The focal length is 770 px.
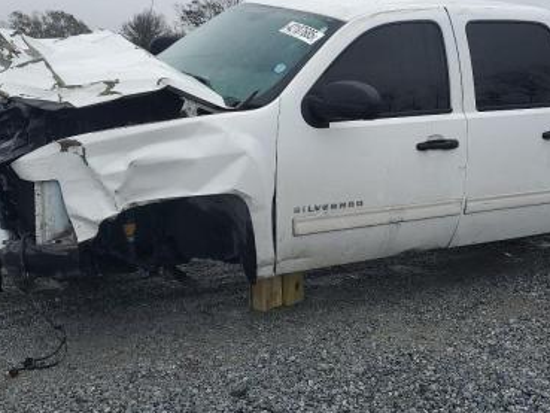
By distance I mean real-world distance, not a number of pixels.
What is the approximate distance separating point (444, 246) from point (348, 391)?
1.52 meters

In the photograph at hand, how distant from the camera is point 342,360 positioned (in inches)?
155

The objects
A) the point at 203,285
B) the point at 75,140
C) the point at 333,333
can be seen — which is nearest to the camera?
the point at 75,140

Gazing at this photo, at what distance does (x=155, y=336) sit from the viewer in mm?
4232

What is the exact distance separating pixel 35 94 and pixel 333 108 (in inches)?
56.3

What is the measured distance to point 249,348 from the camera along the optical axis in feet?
13.4

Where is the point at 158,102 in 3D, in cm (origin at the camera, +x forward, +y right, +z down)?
(382, -57, -52)

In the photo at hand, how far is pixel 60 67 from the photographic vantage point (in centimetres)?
387

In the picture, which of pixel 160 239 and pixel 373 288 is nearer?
pixel 160 239

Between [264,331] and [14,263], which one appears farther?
[264,331]

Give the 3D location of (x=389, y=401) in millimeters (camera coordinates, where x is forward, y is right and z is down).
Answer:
(3469, 516, 876)

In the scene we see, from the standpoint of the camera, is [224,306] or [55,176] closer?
[55,176]

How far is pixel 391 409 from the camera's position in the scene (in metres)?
3.40

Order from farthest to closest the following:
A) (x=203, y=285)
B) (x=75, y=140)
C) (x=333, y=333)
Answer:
(x=203, y=285) > (x=333, y=333) > (x=75, y=140)

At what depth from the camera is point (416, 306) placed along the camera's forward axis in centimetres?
479

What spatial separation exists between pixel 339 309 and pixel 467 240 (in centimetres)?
93

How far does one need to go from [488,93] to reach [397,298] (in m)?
1.42

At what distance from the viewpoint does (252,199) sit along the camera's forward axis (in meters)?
3.91

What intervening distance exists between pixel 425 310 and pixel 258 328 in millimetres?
1075

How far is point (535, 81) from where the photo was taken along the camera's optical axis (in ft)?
16.3

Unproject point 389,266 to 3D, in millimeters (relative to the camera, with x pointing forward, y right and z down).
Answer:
(5679, 849, 440)

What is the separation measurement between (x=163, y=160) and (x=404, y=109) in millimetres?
1521

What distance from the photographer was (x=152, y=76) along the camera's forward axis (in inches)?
146
